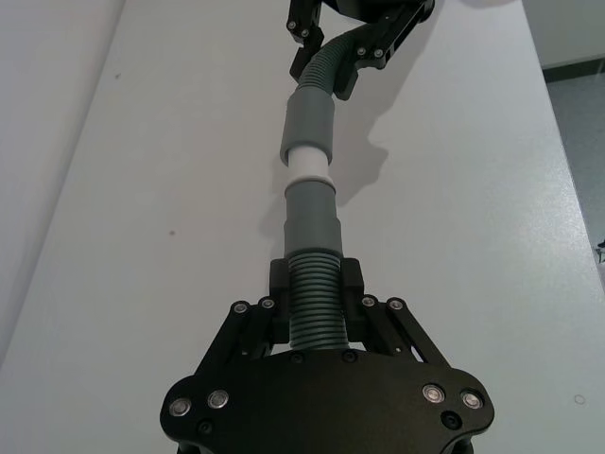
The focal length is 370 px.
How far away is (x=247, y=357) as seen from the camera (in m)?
0.118

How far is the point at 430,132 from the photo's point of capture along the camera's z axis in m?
0.283

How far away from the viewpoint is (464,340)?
203 millimetres

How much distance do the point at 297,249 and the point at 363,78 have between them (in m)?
0.233

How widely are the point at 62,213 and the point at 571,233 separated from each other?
0.388 m

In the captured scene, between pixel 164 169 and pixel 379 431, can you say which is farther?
pixel 164 169

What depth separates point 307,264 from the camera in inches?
6.01

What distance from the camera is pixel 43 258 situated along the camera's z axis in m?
0.302

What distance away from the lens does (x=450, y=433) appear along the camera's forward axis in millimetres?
88

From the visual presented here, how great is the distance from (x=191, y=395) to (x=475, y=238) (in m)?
0.198

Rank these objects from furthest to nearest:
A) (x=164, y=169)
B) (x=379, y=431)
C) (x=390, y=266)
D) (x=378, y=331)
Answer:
(x=164, y=169)
(x=390, y=266)
(x=378, y=331)
(x=379, y=431)

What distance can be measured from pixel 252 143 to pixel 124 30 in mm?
307

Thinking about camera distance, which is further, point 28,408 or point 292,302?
point 28,408

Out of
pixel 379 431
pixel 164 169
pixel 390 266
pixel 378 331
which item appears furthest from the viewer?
pixel 164 169

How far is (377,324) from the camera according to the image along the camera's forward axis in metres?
0.130

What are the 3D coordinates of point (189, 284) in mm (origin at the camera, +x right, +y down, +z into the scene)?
(-77, 38, 257)

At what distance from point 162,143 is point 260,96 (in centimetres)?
10.1

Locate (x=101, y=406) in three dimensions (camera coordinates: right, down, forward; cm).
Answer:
(-12.3, 10.9, 22.7)

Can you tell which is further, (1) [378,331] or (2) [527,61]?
(2) [527,61]

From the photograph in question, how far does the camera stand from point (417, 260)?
0.233 meters

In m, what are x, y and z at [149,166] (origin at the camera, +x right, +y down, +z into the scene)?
(-0.135, -0.055, 0.330)

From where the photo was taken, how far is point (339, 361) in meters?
0.106

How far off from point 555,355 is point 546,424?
0.035 metres
